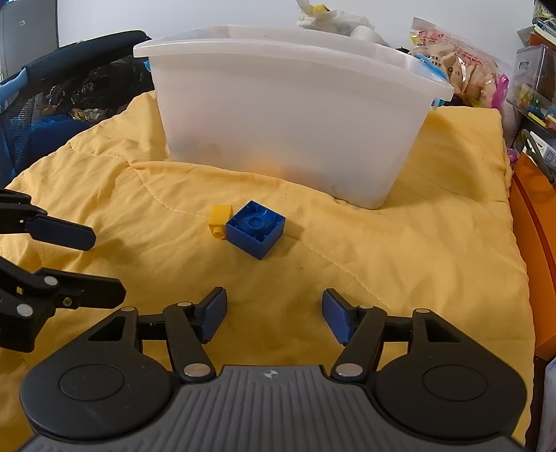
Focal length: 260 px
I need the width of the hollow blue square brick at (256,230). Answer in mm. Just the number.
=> 34
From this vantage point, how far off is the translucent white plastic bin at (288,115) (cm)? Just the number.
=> 18.1
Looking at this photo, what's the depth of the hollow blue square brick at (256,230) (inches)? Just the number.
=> 6.7
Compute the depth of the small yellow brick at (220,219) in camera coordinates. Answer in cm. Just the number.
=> 17.9
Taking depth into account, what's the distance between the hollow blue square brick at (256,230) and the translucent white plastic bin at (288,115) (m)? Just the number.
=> 0.091
